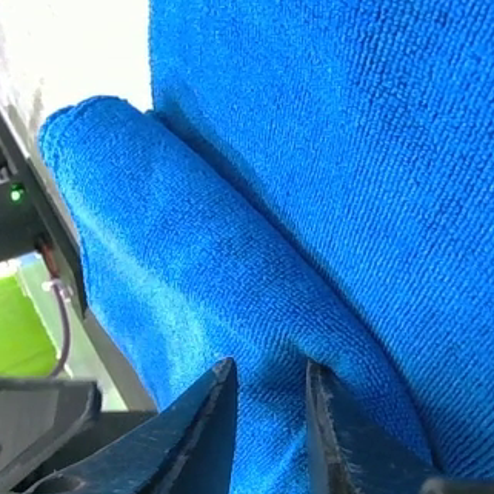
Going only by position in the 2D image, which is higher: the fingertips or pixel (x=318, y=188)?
pixel (x=318, y=188)
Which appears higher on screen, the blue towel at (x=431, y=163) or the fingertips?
the blue towel at (x=431, y=163)
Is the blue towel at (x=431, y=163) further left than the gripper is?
no
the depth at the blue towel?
9.9 cm
